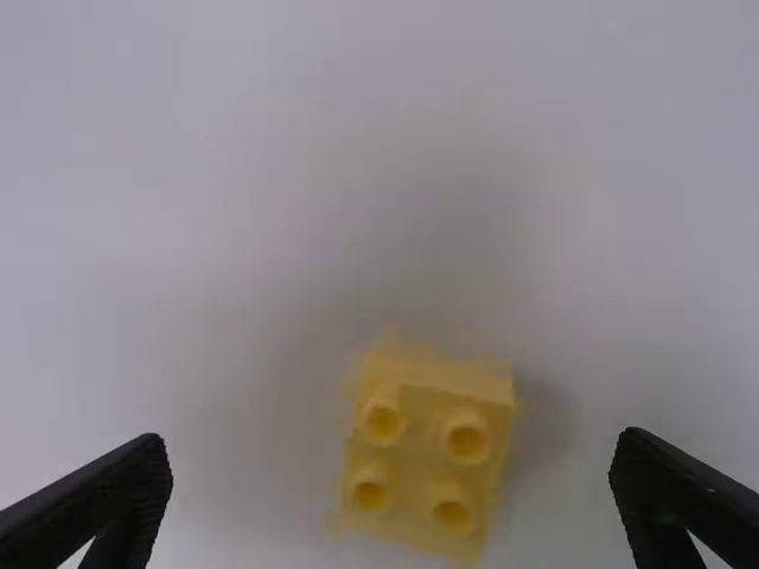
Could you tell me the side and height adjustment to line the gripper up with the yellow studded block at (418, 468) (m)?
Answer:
0.005m to the right, then 0.002m down
